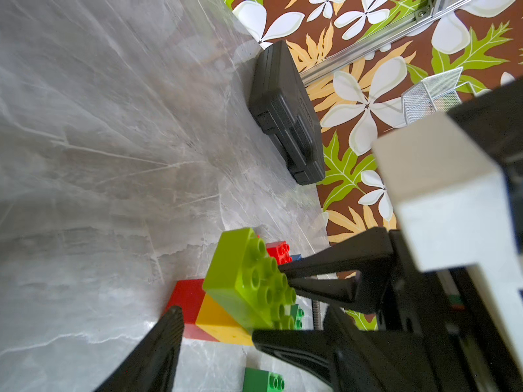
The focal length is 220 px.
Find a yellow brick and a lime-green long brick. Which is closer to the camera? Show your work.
Yellow brick: at (214, 320), depth ≈ 13.7 cm
Lime-green long brick: at (245, 282), depth ≈ 10.1 cm
Comparison: 10.1 < 13.7
Closer: lime-green long brick
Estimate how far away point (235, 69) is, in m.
0.374
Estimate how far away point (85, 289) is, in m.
0.132
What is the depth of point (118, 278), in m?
0.149
